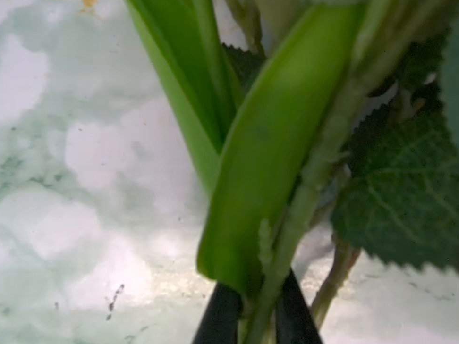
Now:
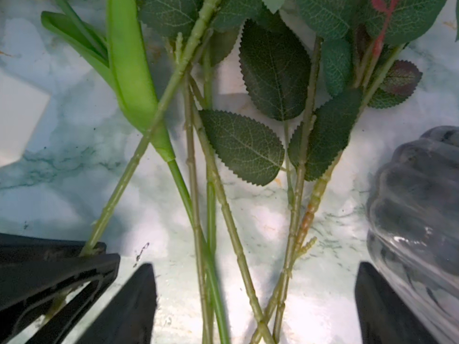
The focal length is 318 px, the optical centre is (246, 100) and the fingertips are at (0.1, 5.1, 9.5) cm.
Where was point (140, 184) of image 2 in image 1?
[96, 203]
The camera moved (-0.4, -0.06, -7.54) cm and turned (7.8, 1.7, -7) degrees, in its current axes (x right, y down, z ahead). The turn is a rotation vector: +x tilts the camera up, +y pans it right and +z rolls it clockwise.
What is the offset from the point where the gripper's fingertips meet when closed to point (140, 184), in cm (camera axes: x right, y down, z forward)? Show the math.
In image 1: (96, 203)
Lens distortion: small
Without the rotation = (96, 203) rotated by (-7.8, -1.7, 7) degrees = (61, 234)
Parallax in x = 61 − 140 = -79 px
Pixels from centre = 61 − 246 = -185 px
Depth = (focal length × move right − pixels from centre × move ahead) ÷ parallax = (318 × (-0.4) − (-185) × (-7.54)) ÷ (-79) = (-127.2 − 1394.9) ÷ (-79) = -1522.1 ÷ (-79) = 19.3 cm
Right of the camera ≈ -6.5 cm
Down from the camera ≈ 4.8 cm
From the fingertips = (right, down, depth) − fingertips = (-6.5, 4.8, 19.3) − (0.1, 5.1, 9.5) = (-6.6, -0.3, 9.8) cm
If I closed now, would that point be between the fingertips? no
